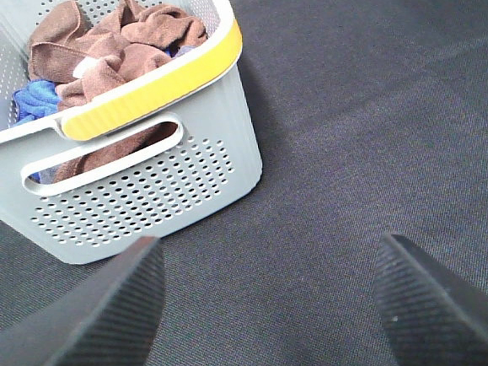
(1) The blue cloth seen at x=34, y=103 sideways from the fingers: how far? Round it.
Solution: 26 cm left or so.
(2) How far would the fingers have to move in a straight line to touch the reddish-brown towel seen at x=110, y=52? Round it.
Solution: My estimate: 44 cm.
(3) The gripper tips — how far from the grey perforated basket seen at x=143, y=183? Round it.
Solution: Around 26 cm to the grey perforated basket seen at x=143, y=183.
